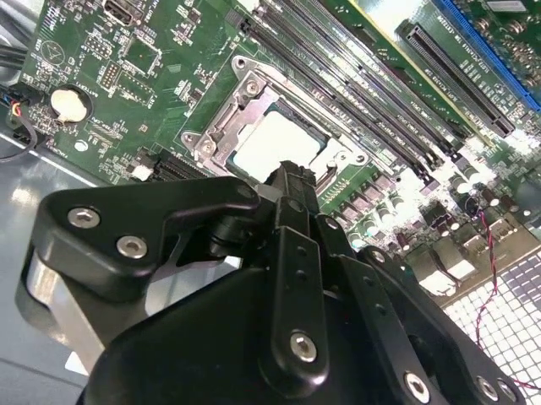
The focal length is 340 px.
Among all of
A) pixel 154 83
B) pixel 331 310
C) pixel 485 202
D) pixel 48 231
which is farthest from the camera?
pixel 485 202

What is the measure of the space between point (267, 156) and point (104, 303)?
15.0 cm

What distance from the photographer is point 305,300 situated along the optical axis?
0.074 m

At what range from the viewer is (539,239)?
21.0 cm

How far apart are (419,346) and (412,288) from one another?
0.018 meters

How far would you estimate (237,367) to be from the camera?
61 millimetres

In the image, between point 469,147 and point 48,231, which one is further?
point 469,147

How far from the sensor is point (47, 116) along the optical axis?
20.2cm

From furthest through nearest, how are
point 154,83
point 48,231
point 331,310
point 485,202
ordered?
point 485,202 > point 154,83 > point 331,310 > point 48,231

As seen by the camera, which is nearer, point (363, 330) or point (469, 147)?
point (363, 330)

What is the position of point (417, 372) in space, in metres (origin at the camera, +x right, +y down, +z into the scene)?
(0.030, 0.035, 0.068)

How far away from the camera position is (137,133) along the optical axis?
8.16 inches

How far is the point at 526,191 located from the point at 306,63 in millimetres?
174

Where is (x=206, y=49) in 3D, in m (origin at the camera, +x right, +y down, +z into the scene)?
(-0.033, -0.082, 0.179)

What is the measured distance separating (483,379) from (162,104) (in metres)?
0.191

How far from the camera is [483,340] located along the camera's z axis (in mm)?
209

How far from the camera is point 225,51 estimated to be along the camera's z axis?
18.0cm

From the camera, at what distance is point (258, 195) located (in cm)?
11.5

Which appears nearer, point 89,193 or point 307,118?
point 89,193

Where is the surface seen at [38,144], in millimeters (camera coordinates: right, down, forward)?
(-146, -36, 210)

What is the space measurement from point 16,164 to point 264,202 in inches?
6.58

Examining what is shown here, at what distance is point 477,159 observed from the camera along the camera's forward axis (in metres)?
0.214
